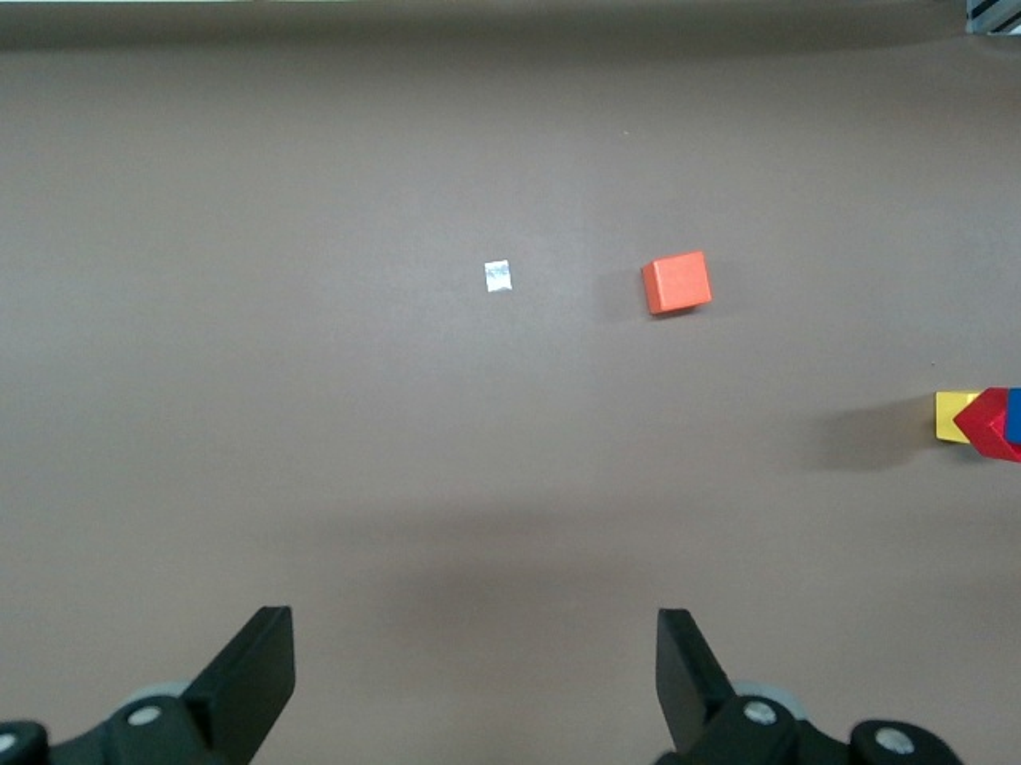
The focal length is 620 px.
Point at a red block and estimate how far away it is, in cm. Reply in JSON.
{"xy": [980, 421], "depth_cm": 57.0}
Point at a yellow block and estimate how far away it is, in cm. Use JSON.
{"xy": [951, 402], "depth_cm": 62.7}
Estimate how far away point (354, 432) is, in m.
0.633
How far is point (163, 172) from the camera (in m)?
0.617
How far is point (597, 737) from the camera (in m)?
0.650
